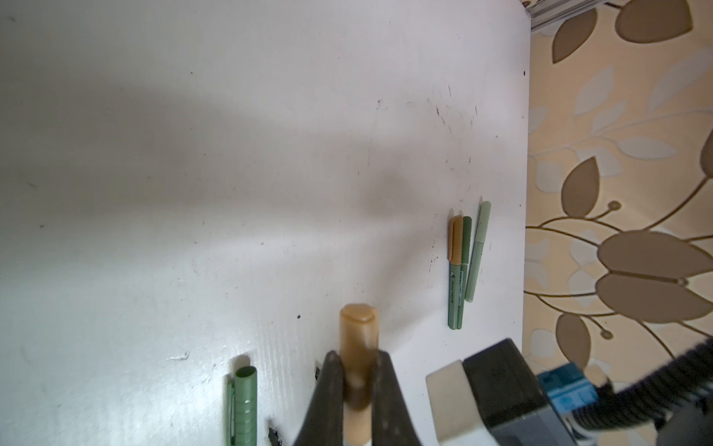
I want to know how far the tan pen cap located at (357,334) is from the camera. Its depth is about 0.080 m.
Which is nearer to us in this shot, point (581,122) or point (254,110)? Point (254,110), it seems.
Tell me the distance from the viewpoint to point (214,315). I'd estimate 0.151 m.
